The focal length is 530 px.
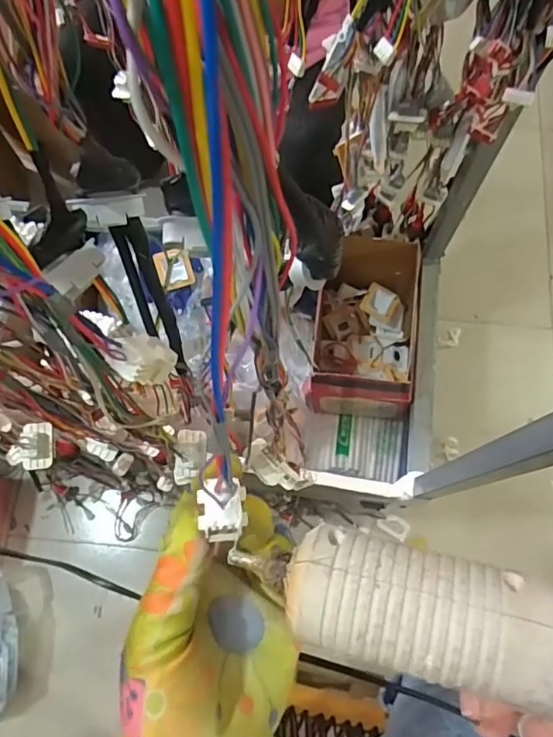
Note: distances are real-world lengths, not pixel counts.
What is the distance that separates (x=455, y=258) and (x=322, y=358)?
3.419 feet

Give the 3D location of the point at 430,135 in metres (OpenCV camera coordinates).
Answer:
(0.204, -0.310, 0.699)

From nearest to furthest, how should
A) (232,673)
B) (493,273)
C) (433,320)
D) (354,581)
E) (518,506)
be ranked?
(354,581), (232,673), (433,320), (518,506), (493,273)

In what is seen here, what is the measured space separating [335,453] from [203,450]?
0.55 meters

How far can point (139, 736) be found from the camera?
0.682ft

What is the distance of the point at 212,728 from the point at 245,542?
0.242 feet

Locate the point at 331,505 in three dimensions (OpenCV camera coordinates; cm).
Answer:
(12.0, 29.7, 113.8)

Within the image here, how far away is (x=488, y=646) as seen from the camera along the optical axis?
158 mm

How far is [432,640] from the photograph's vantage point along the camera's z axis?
0.529 feet

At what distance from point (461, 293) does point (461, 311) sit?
0.06 m

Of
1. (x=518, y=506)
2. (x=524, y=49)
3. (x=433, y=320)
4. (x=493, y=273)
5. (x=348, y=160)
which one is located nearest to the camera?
(x=524, y=49)

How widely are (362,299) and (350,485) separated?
1.212 ft

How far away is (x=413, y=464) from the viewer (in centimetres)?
86.7

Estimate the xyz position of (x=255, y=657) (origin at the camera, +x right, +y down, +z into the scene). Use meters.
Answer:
(-0.010, 0.132, 0.241)

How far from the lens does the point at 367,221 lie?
92.0 cm

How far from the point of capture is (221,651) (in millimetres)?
239

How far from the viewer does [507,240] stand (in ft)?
5.24

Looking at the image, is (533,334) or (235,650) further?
(533,334)

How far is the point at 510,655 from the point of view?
0.511 ft

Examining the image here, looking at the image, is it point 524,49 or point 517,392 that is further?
point 517,392

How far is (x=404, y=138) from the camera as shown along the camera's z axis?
0.72 metres

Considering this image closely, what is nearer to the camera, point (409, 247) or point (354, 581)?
point (354, 581)

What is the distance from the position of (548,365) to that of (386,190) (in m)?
0.67
